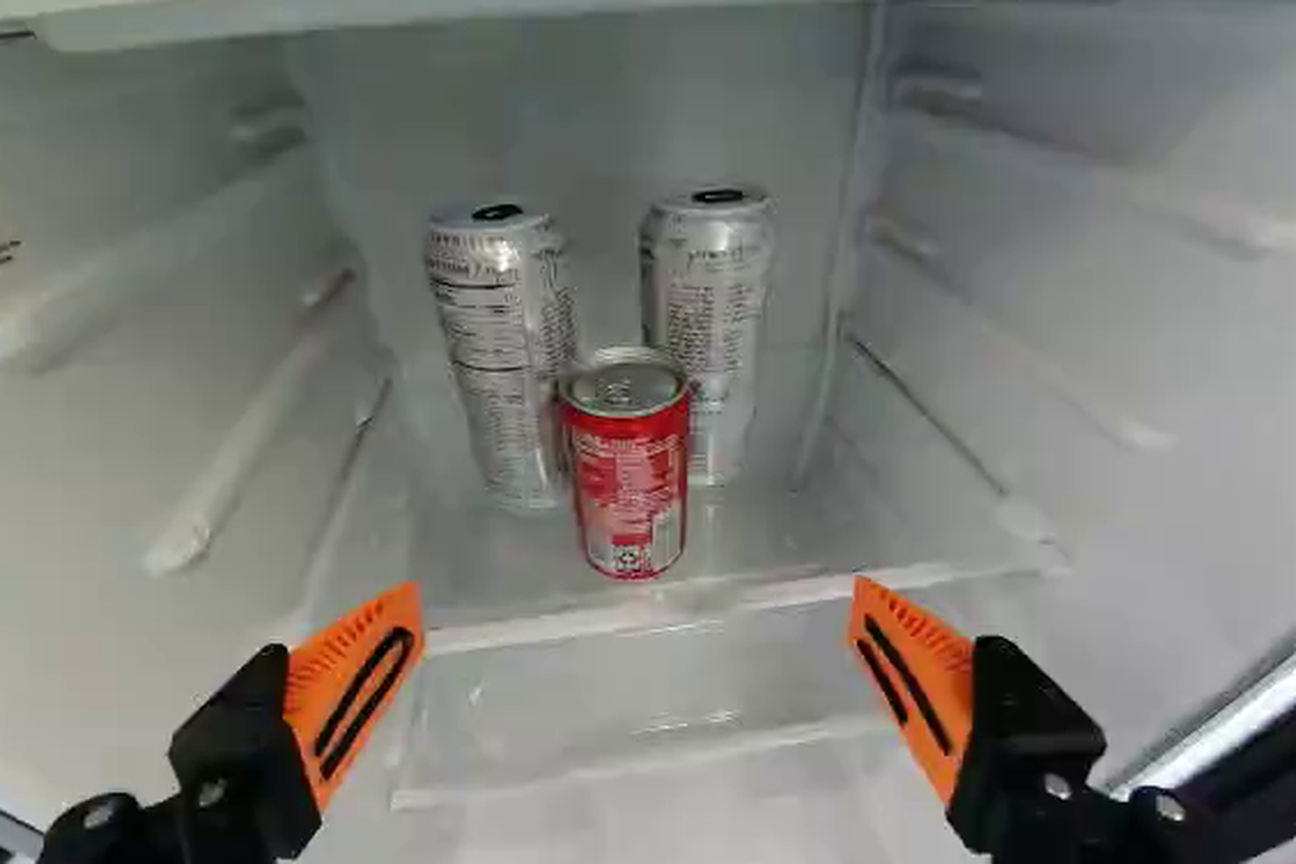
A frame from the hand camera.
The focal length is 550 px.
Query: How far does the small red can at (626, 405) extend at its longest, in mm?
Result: I'd say 109 mm.
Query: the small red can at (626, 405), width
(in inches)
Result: roughly 1.9 in
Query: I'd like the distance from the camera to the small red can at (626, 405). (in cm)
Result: It's 22.2 cm away.
